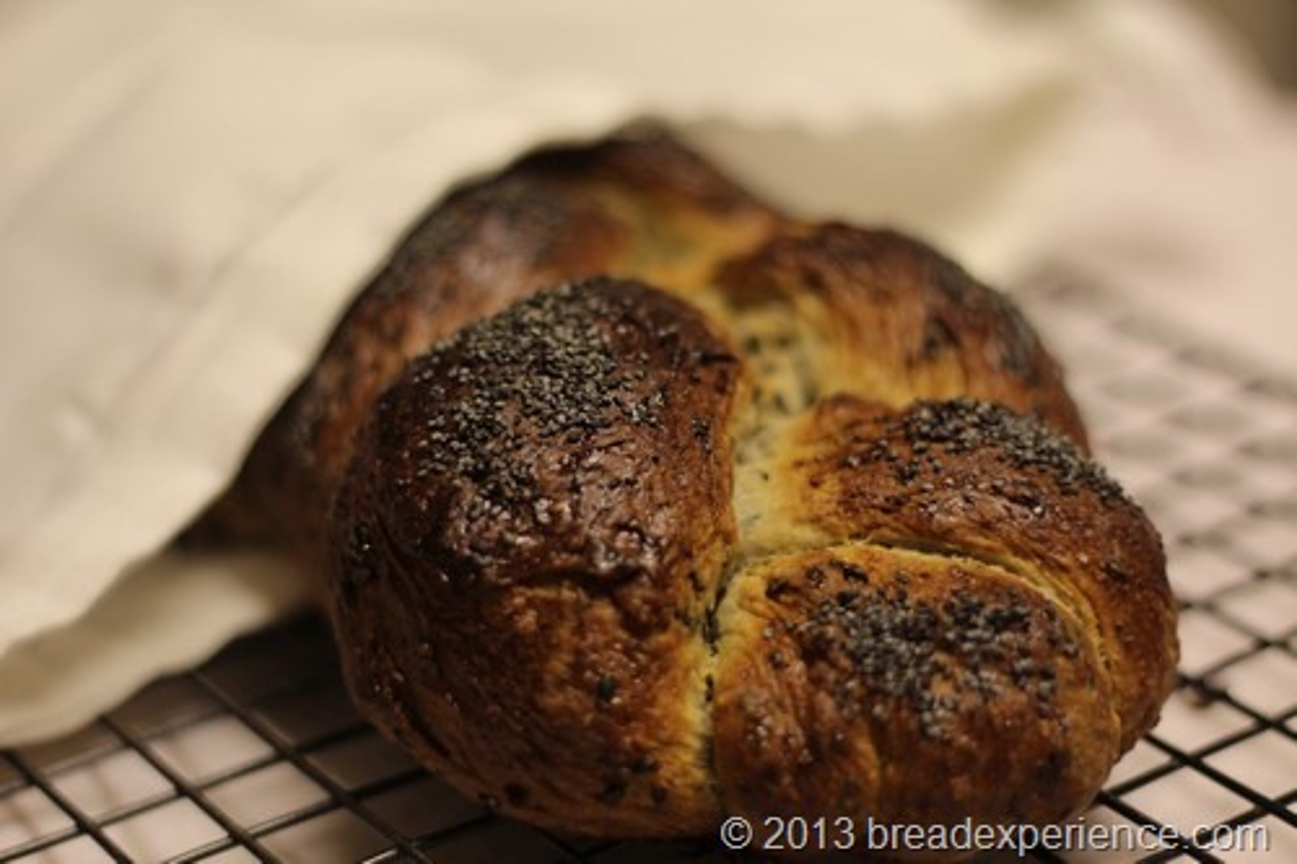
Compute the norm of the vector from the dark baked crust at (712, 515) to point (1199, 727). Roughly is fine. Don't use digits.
eleven centimetres
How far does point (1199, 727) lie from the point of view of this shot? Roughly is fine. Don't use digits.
forty-five centimetres
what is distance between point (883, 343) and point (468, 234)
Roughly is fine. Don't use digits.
nine centimetres
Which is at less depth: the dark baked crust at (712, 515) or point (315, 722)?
the dark baked crust at (712, 515)
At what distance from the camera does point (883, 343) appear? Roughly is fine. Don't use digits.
forty-four centimetres
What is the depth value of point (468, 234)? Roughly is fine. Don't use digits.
forty-nine centimetres
